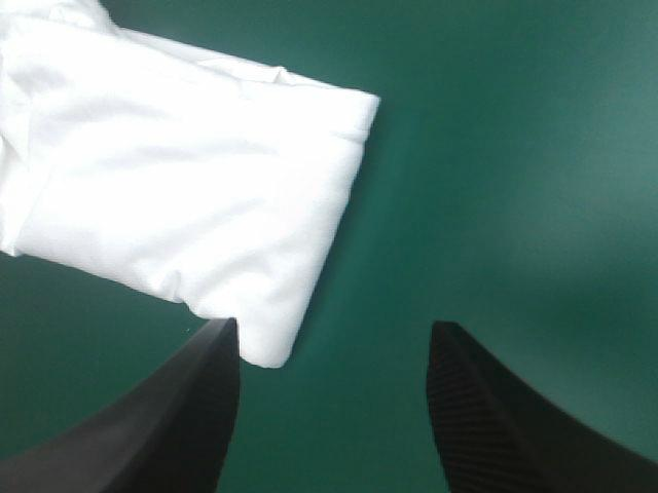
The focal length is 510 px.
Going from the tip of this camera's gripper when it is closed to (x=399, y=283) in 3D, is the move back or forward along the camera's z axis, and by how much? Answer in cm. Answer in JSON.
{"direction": "forward", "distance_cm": 10.3}

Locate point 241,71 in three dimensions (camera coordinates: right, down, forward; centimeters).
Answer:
(-4.5, -7.9, 26.5)

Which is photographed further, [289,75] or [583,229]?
[289,75]

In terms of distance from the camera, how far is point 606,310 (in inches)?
7.24

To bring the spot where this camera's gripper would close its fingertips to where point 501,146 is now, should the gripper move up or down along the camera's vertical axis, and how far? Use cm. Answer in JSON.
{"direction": "up", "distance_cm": 6.3}

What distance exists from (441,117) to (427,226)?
0.154ft

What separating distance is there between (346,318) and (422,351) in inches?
1.52

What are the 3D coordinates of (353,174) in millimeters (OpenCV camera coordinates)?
(11, -22, 229)

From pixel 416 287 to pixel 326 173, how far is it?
64 millimetres

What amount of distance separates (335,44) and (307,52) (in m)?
0.016

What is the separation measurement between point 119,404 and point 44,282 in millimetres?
297

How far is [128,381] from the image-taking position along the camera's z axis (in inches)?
11.55

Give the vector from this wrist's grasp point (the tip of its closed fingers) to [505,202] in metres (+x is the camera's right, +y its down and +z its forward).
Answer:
(0.069, -0.040, 0.080)

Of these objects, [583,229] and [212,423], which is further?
[583,229]

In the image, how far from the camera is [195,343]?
0.103 metres

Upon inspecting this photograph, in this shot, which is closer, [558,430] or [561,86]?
[558,430]

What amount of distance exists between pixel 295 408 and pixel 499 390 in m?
0.184

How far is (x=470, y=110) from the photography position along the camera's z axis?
211 millimetres

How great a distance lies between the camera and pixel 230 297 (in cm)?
24.9

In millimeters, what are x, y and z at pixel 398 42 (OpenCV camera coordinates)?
(32, -81, 228)

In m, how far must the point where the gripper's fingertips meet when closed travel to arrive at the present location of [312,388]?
0.136

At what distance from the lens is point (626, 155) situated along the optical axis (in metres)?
0.182

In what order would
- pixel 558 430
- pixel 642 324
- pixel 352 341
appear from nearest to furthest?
pixel 558 430 < pixel 642 324 < pixel 352 341

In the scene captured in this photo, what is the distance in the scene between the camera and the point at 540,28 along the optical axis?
7.80 inches

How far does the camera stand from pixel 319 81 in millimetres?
250

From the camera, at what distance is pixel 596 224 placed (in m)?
0.186

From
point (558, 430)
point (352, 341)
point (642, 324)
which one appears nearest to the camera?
point (558, 430)
